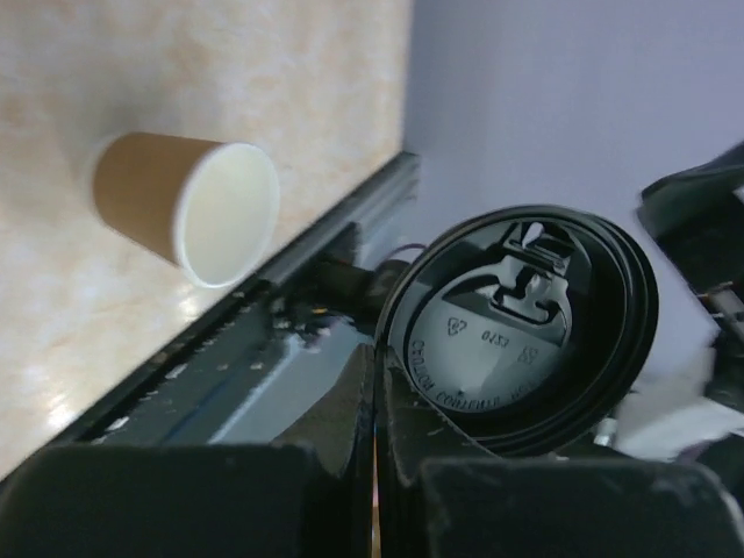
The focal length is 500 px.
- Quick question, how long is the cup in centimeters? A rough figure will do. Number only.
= 11
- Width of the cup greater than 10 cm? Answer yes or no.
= No
